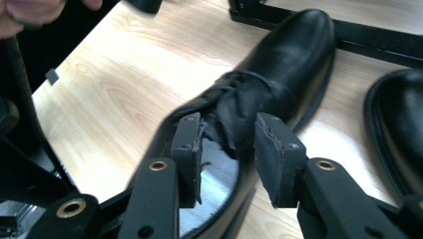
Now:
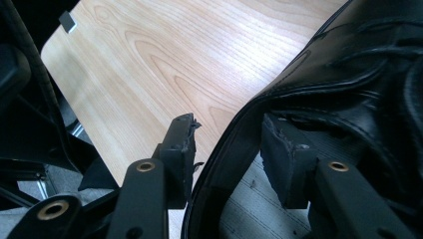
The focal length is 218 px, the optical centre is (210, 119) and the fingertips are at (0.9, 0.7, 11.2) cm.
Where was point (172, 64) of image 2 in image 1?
[135, 105]
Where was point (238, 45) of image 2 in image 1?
[183, 88]
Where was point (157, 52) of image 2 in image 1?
[124, 96]
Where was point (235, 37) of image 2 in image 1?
[182, 83]
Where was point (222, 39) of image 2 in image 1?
[172, 85]
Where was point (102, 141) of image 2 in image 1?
[77, 171]
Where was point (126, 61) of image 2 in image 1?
[99, 104]
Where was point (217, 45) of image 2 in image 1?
[168, 89]
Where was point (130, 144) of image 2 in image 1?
[100, 170]
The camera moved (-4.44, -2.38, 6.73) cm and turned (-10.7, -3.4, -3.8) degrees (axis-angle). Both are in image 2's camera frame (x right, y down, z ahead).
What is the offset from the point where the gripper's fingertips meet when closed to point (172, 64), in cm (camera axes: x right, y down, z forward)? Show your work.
In image 1: (135, 105)
Lens distortion: small
Without the rotation = (135, 105) rotated by (10.7, 3.4, 3.8) degrees = (150, 59)
Parallax in x = 150 - 172 = -22 px
Pixels from centre = 150 - 210 = -60 px
Depth = (focal length × move right - pixels from centre × move ahead) / parallax = (218 × (-4.44) - (-60) × 6.73) / (-22) = (-967.92 - (-403.8)) / (-22) = -564.12 / (-22) = 25.6 cm
Right of the camera = (x - centre x) × depth / focal length = (172 - 210) × 25.6 / 218 = -4.5 cm
Down from the camera = (y - centre y) × depth / focal length = (64 - 119) × 25.6 / 218 = -6.5 cm
From the fingertips = (right, down, depth) - fingertips = (-4.5, -6.5, 25.6) - (0.9, 0.7, 11.2) = (-5.4, -7.2, 14.4) cm
Between the fingers? no
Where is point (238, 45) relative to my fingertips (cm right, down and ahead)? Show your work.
In image 1: (183, 88)
Lens distortion: small
Without the rotation = (183, 88) rotated by (10.7, 3.4, 3.8) degrees = (199, 44)
Parallax in x = 199 - 238 = -39 px
Pixels from centre = 199 - 210 = -11 px
Depth = (focal length × move right - pixels from centre × move ahead) / parallax = (218 × (-4.44) - (-11) × 6.73) / (-39) = (-967.92 - (-74.03)) / (-39) = -893.89 / (-39) = 22.9 cm
Right of the camera = (x - centre x) × depth / focal length = (238 - 210) × 22.9 / 218 = 2.9 cm
Down from the camera = (y - centre y) × depth / focal length = (45 - 119) × 22.9 / 218 = -7.8 cm
From the fingertips = (right, down, depth) - fingertips = (2.9, -7.8, 22.9) - (0.9, 0.7, 11.2) = (2.0, -8.5, 11.7) cm
Between the fingers? no
